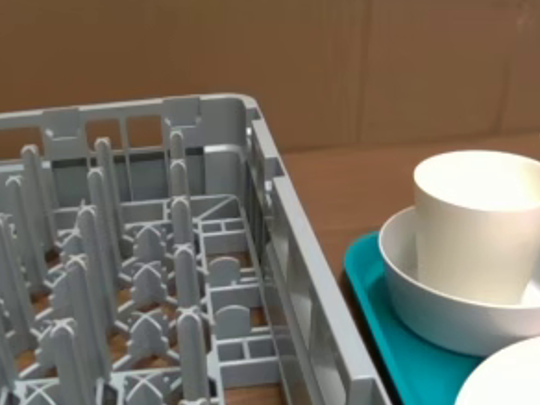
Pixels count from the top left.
**distance camera point (158, 267)**
39.5 cm

**distance camera point (208, 82)**
58.2 cm

**distance camera point (217, 278)**
40.2 cm

**distance camera point (87, 174)**
43.5 cm

**distance camera point (217, 328)**
35.4 cm

**distance camera point (511, 19)**
60.6 cm

**Tell me the distance from the viewpoint to point (76, 300).**
28.8 cm

**Between point (208, 82) and point (511, 19), how far is it?**
29.0 cm

